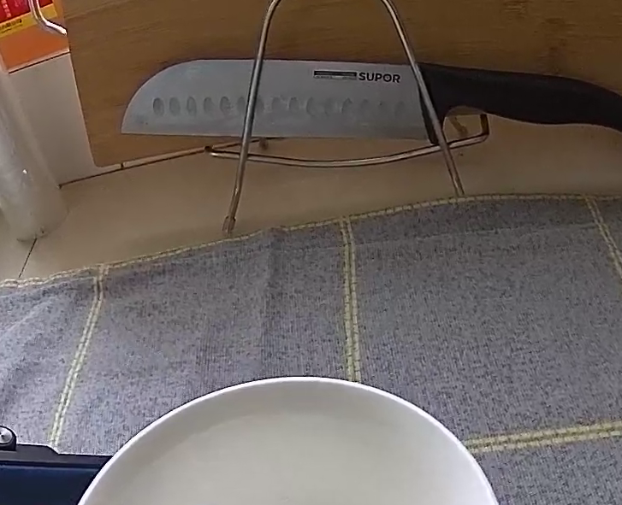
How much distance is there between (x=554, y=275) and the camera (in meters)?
0.318

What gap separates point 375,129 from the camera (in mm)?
360

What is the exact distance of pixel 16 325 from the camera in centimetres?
36.1

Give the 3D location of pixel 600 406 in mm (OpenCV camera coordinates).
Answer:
(127, 64, 252)

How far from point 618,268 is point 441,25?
16.5cm

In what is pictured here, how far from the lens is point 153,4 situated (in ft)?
1.129

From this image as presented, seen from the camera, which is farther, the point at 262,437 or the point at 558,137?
the point at 558,137

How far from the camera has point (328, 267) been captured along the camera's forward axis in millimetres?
351

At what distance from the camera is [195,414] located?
0.160 meters

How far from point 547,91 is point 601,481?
209 millimetres

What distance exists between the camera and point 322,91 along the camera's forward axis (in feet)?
1.145

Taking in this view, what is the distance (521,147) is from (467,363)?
0.636 ft

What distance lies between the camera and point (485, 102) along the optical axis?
33.8 centimetres

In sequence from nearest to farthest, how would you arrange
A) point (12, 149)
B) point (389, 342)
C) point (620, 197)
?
point (389, 342), point (620, 197), point (12, 149)

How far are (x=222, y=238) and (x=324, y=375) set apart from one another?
13.3 cm

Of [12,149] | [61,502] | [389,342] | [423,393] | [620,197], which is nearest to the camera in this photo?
[61,502]

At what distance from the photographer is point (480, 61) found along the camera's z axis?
0.344 m

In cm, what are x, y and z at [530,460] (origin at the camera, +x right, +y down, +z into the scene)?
(9.0, 8.3, 23.9)

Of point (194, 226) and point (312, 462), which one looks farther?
point (194, 226)

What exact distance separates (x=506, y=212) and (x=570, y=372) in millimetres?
118

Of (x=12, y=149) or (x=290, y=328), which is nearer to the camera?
(x=290, y=328)

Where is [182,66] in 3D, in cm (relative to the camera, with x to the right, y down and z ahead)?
(-7.2, -10.8, 34.7)

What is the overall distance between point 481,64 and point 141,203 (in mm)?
248
